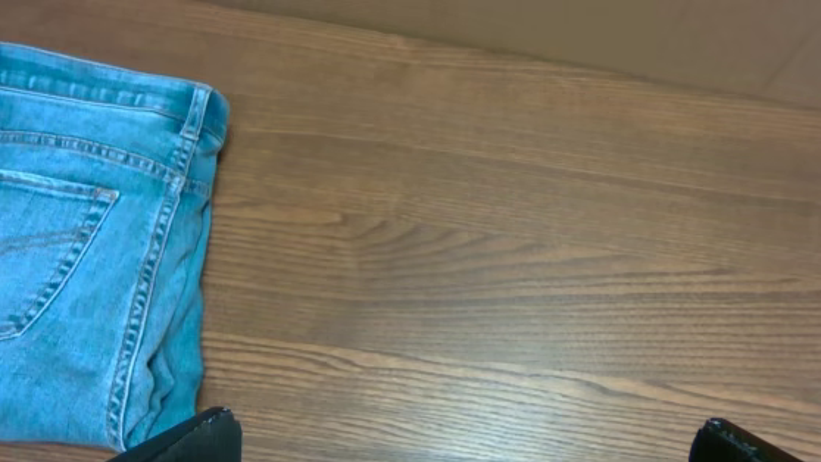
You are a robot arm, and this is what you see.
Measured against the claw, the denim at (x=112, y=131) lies left.
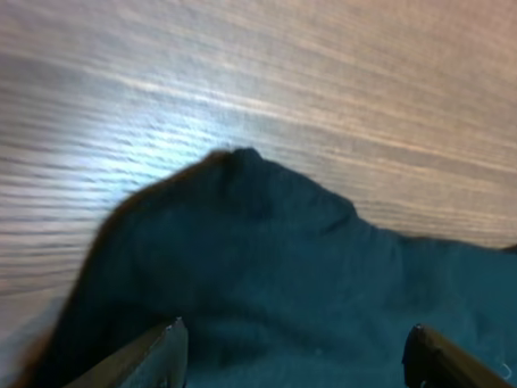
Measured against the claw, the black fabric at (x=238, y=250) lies left.
